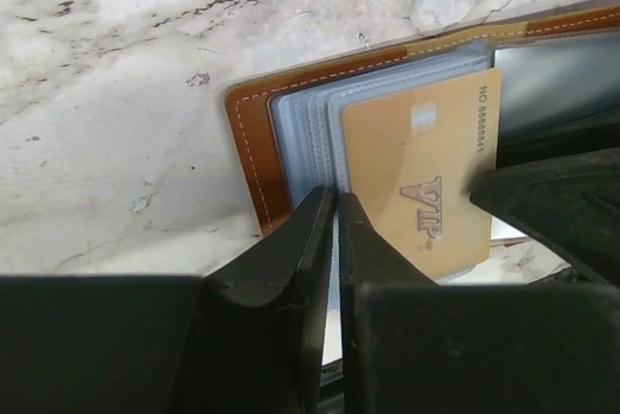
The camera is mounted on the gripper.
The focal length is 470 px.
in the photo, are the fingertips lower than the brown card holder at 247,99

Yes.

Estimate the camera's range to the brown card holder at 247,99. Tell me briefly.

135 mm.

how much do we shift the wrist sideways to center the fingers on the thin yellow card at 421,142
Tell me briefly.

Looks like 29 mm to the right.

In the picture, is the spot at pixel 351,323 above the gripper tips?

No.

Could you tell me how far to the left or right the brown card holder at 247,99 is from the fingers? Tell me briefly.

Around 24 mm to the left.

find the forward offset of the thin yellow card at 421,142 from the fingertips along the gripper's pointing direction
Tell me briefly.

Still 16 mm.

